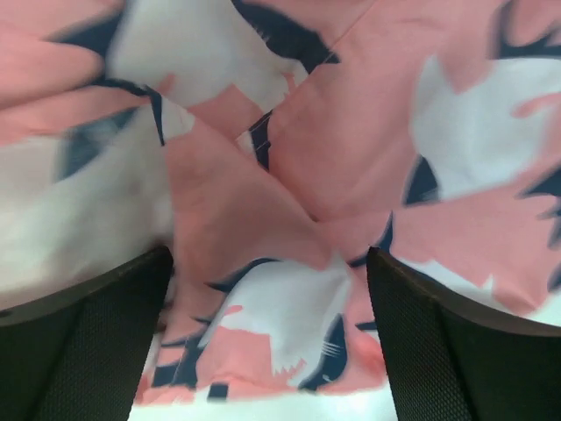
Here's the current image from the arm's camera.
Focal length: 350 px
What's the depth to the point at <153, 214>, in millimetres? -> 142 millimetres.
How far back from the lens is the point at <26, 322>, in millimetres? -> 67 millimetres.
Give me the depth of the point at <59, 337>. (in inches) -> 2.9 inches.
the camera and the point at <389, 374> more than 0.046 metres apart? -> Yes.
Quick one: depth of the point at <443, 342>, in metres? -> 0.077 metres.
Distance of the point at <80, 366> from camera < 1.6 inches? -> No.
